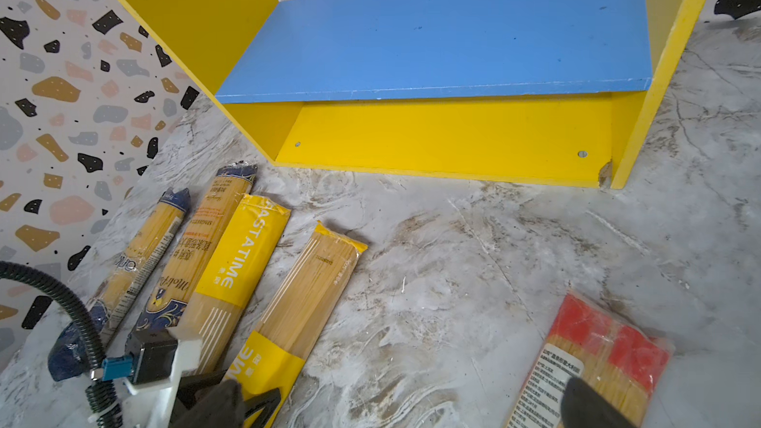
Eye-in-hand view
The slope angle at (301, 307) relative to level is 2 deg.
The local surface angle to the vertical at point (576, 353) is 80 deg.
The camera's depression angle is 53 deg.
